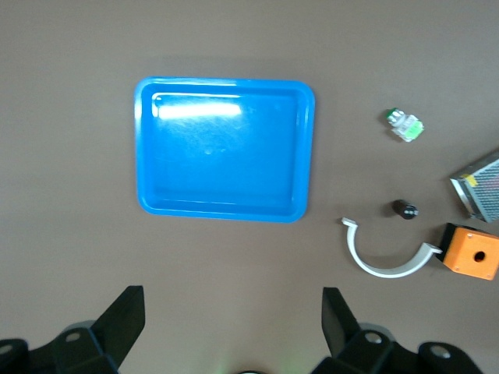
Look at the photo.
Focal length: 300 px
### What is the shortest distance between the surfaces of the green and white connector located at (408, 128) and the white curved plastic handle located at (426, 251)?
17.2 centimeters.

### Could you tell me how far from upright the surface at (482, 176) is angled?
88 degrees.

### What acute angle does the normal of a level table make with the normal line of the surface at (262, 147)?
0 degrees.

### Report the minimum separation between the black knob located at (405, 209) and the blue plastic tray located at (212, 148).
16.8 centimeters.

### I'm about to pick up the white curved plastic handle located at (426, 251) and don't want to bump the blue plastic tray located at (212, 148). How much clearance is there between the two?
7.4 centimeters.

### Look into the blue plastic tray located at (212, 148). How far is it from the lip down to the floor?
2.6 centimeters.

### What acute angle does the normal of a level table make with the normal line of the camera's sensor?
12 degrees.

